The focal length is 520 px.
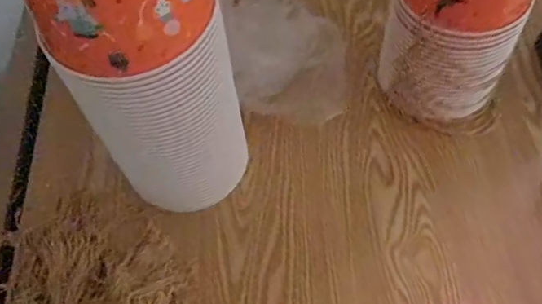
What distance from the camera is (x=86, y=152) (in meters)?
0.725

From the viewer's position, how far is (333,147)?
2.337 feet

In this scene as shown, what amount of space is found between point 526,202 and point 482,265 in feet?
0.357

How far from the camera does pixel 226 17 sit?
2.393 feet

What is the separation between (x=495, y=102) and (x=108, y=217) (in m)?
0.551

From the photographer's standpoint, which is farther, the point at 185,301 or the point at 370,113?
the point at 370,113

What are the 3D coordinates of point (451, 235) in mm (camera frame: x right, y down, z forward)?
(228, 106, 647)

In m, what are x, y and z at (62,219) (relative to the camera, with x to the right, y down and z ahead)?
(-0.258, 0.084, 0.657)

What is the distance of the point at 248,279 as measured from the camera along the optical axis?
2.050 feet

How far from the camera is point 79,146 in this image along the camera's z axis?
2.401 feet

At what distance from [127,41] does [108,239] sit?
0.300m

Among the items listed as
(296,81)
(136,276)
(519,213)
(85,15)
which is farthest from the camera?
(296,81)

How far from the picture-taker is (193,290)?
0.609 meters

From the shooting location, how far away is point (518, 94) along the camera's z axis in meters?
0.735

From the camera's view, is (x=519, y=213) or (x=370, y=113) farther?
(x=370, y=113)

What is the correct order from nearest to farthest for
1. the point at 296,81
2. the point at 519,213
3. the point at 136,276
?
1. the point at 136,276
2. the point at 519,213
3. the point at 296,81

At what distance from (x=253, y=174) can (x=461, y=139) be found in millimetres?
295

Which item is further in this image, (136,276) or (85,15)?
(136,276)

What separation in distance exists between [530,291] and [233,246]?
1.188 ft

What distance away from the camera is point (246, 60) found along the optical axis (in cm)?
72.6

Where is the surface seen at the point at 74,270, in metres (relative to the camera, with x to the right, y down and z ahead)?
(-0.224, 0.135, 0.603)

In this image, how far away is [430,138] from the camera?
721 millimetres

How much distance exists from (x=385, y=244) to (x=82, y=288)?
0.357 m
